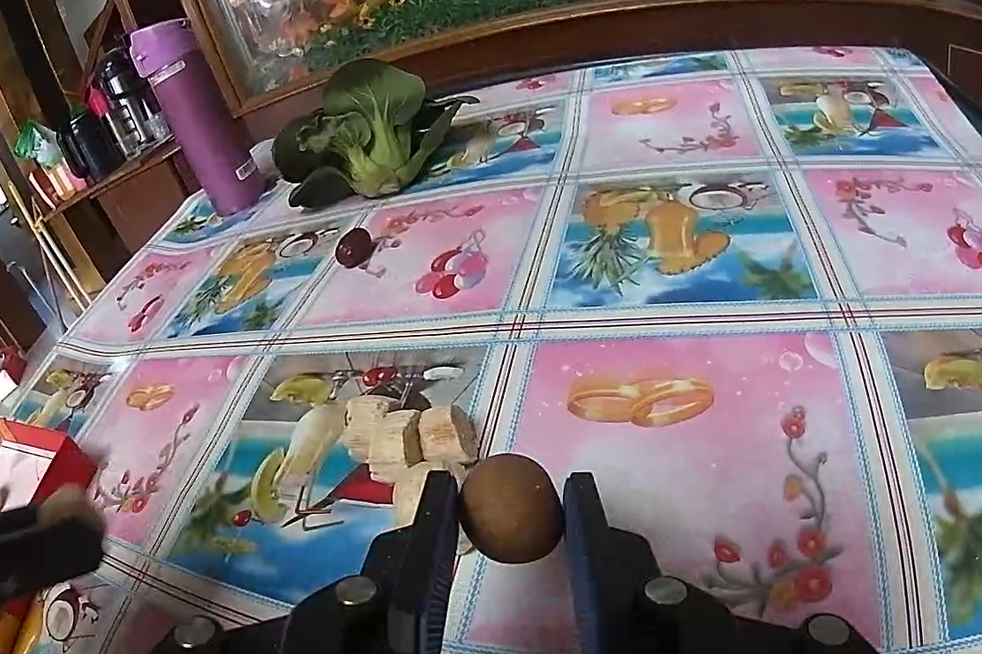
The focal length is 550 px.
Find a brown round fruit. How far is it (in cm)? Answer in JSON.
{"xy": [513, 520], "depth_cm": 10.9}
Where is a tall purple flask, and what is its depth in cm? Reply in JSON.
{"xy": [165, 55], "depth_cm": 37.7}
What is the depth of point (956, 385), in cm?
15.5
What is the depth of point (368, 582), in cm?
7.9
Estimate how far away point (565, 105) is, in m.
0.428
